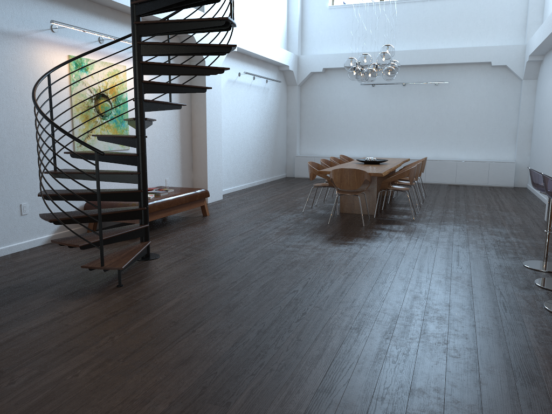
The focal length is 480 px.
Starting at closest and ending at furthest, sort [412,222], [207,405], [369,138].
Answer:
[207,405] < [412,222] < [369,138]

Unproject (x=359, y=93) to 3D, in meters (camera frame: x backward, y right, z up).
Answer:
(-12.97, 2.26, 3.08)

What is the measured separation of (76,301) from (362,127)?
10460 millimetres

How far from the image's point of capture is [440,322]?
348cm

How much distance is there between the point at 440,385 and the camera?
2.63 m

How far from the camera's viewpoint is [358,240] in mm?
6033

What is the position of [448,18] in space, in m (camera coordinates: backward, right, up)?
(-11.91, 4.31, 4.71)

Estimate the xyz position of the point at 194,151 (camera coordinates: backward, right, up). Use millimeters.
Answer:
(-8786, -1491, 1015)

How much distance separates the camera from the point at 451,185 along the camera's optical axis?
39.3 ft

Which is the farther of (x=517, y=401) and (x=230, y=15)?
(x=230, y=15)

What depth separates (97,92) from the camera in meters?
6.38

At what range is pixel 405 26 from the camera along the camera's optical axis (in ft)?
40.4

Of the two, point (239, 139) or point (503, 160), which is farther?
point (503, 160)

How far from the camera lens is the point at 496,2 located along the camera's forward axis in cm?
1150

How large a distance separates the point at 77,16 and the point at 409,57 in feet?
28.2

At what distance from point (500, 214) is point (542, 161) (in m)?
2.78

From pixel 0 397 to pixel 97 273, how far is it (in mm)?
2172

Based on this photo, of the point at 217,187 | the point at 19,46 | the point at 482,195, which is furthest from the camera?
the point at 482,195

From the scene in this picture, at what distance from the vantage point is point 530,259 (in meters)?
5.21

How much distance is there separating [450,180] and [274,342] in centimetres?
1005

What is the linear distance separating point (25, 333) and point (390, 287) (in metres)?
2.90

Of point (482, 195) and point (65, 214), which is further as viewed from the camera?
point (482, 195)

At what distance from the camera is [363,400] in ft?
8.13
